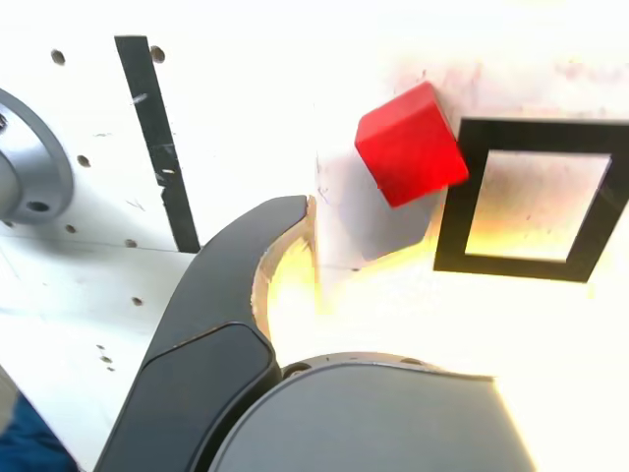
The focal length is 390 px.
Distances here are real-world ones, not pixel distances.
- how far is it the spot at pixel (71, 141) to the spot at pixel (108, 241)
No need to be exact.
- Roughly 0.08 m.
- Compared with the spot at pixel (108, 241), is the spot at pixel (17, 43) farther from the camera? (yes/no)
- No.
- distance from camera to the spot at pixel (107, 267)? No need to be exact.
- Roughly 0.32 m.
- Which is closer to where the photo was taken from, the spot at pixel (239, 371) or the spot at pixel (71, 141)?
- The spot at pixel (239, 371).
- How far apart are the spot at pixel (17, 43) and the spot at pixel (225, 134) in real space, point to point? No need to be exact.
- Roughly 0.13 m.
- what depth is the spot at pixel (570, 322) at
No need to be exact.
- Roughly 0.27 m.
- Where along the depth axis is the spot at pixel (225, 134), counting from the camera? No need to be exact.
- Roughly 0.23 m.
